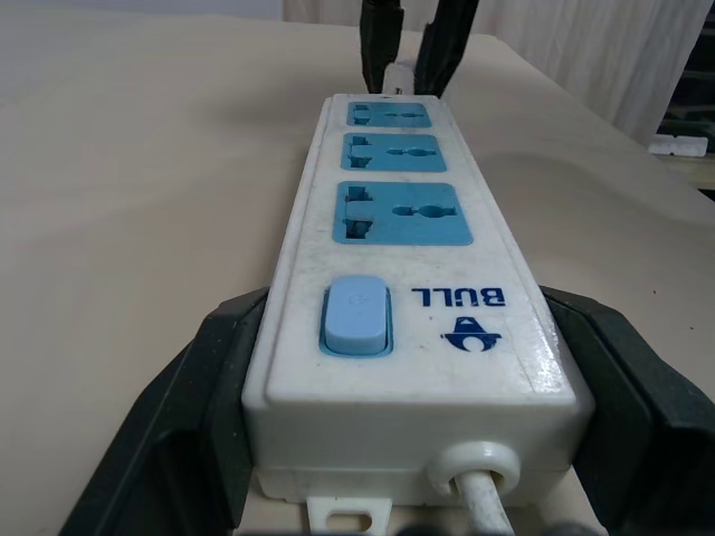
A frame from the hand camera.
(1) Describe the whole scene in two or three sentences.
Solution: A white BULL power strip with blue socket panels and a blue switch lies on a pale, beige-toned surface. Black gripper jaws reach in on both sides of its near end, and two dark prongs are at its far end. A light panel with a wood-like grain stands in the background.
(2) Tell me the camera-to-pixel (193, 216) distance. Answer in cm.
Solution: About 17.3 cm.
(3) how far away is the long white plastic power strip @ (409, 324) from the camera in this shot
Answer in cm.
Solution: About 8.1 cm.
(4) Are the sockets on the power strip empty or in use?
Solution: Empty
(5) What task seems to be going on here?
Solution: A gripper seems to be grasping or positioning a power strip.
